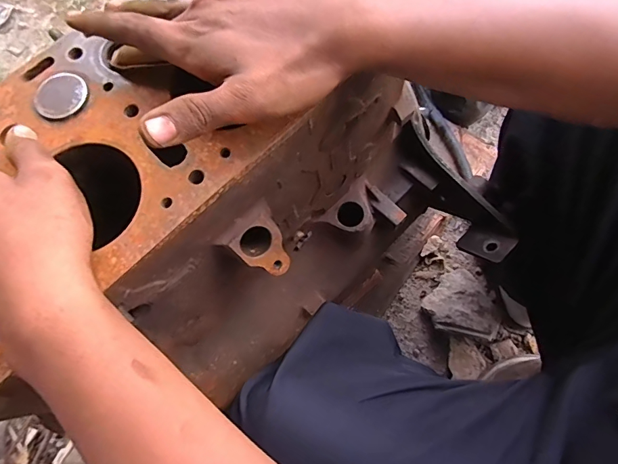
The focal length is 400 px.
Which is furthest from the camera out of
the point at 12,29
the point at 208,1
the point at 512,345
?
the point at 12,29

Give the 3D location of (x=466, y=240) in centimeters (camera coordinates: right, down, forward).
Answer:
(21.4, 1.2, 53.3)

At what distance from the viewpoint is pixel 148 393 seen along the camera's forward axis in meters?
0.22

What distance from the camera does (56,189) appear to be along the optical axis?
0.24 meters

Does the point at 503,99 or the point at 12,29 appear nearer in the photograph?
the point at 503,99

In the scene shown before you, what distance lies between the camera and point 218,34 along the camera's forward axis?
0.787 ft

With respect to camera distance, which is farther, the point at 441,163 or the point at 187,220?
the point at 441,163

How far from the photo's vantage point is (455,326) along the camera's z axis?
672 mm

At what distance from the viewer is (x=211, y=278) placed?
38.6cm

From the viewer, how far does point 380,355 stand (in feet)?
1.21

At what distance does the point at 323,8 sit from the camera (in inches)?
9.04

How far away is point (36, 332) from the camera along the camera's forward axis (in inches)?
8.27

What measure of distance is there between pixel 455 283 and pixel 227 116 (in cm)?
58.8

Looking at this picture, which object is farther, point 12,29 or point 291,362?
point 12,29

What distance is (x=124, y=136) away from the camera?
11.37 inches

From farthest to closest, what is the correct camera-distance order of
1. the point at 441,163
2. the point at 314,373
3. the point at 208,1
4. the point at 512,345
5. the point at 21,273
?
the point at 512,345 → the point at 441,163 → the point at 314,373 → the point at 208,1 → the point at 21,273

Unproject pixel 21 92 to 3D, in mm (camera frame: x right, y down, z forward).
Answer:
(-205, -101, 307)

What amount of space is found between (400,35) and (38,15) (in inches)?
79.24

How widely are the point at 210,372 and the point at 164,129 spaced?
363mm

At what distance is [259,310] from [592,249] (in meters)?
0.40

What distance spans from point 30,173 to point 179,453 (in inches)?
6.96

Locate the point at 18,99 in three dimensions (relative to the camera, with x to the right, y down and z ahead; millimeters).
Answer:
(-207, -95, 306)

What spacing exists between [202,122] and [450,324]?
1.908 feet
